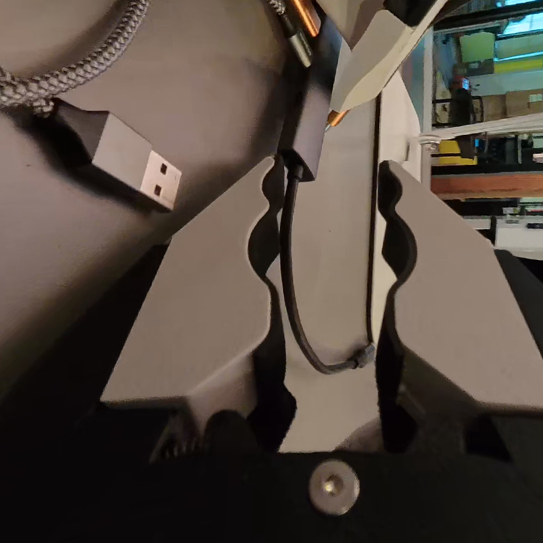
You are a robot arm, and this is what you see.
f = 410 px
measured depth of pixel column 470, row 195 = 95.1 in
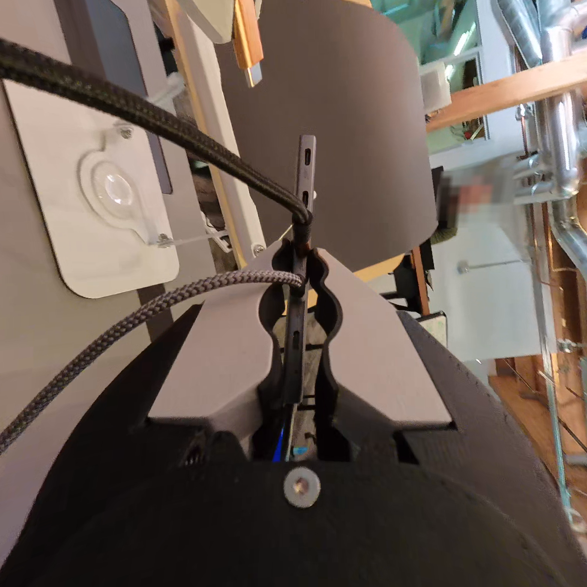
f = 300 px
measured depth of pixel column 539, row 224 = 142.2 in
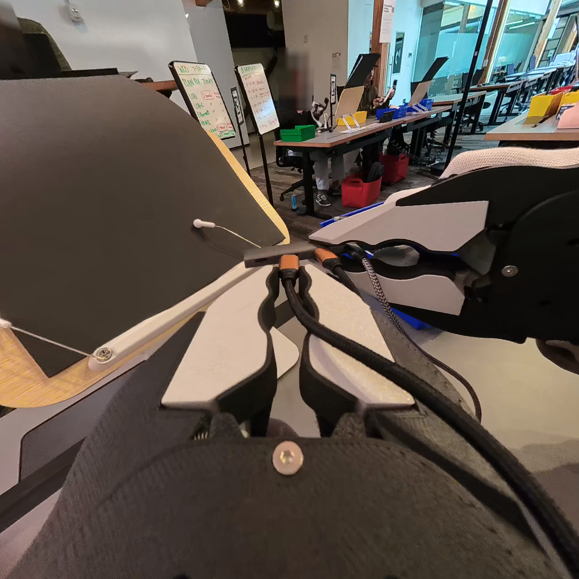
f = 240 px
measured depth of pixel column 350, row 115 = 93.7 in
